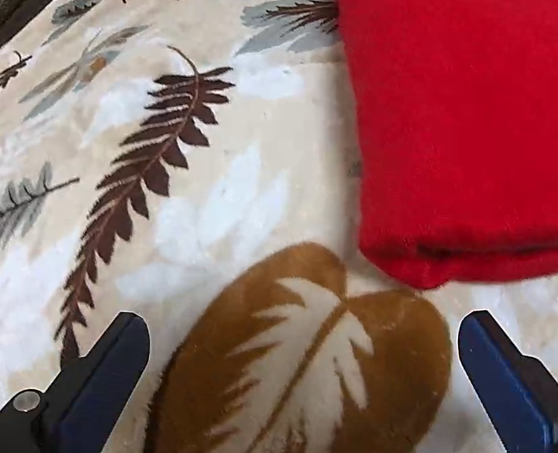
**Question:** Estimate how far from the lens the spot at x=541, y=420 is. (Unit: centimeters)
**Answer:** Estimated at 6.0 centimetres.

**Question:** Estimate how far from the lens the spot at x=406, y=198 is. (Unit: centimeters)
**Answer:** Estimated at 12.9 centimetres.

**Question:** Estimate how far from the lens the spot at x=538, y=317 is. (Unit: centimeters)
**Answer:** Estimated at 13.8 centimetres.

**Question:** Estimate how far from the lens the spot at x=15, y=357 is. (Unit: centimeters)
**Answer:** Estimated at 18.6 centimetres.

